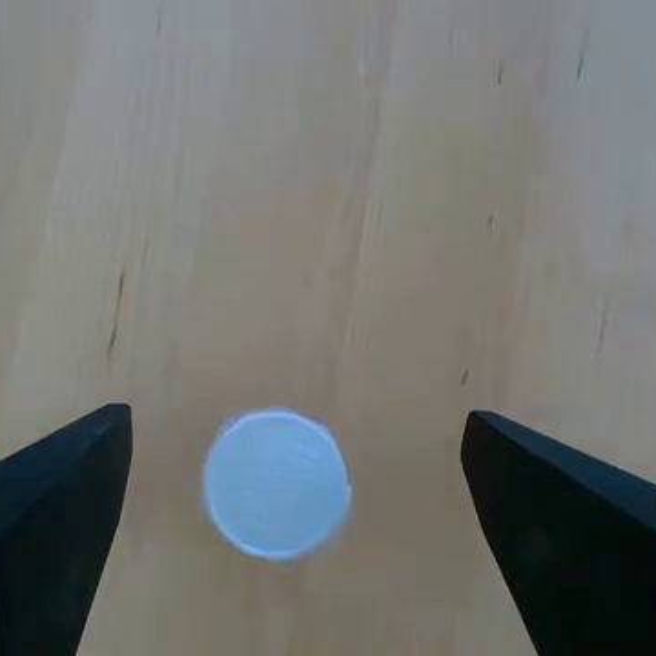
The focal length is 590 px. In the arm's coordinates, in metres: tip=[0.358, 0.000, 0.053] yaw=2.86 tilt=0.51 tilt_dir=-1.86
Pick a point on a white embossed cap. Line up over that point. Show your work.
White embossed cap: at (274, 467)
Where the gripper would land: (300, 436)
Error right in the image ≈ -0.006 m
Error up in the image ≈ -0.006 m
Image right, in the arm's axes = (cos(yaw), sin(yaw)) = (cos(2.86), sin(2.86)) = (-0.961, 0.278)
Image up, in the arm's axes = (-sin(yaw), cos(yaw)) = (-0.278, -0.961)
Move = error right × image right + error up × image up = -0.006 × (-0.961, 0.278) + (-0.006) × (-0.278, -0.961) = (0.007, 0.004) m
Goal = tip + move = (0.358, 0.000) + (0.007, 0.004) = (0.365, 0.004) m
Distance to move = √(0.007² + 0.004²) = 0.008 m
Already lined up (within 0.02 m)? 0.008 < 0.02, so yes
